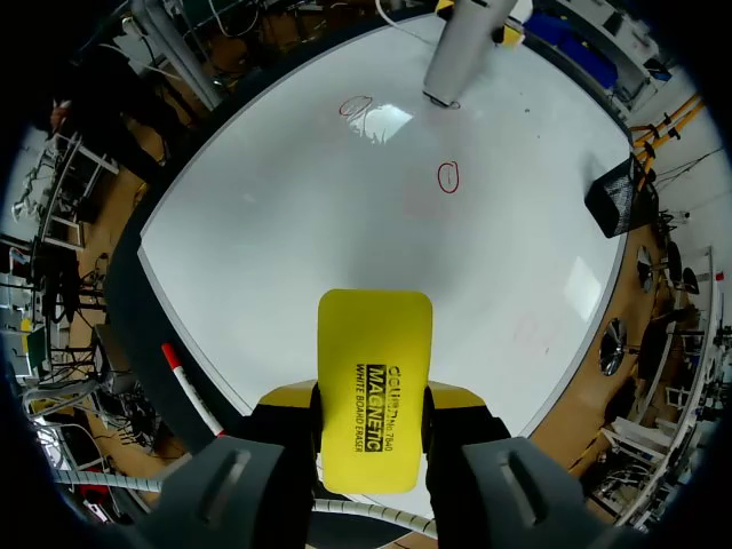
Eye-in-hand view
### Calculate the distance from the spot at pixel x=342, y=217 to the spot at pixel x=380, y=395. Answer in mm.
around 179 millimeters

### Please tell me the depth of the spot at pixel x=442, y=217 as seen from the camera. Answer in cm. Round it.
around 23 centimeters

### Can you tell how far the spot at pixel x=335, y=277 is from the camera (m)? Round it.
around 0.23 meters

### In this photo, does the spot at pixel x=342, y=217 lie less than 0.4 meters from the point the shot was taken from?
yes

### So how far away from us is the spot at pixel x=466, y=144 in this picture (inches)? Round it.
around 9 inches

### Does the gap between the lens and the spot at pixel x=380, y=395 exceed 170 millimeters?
no

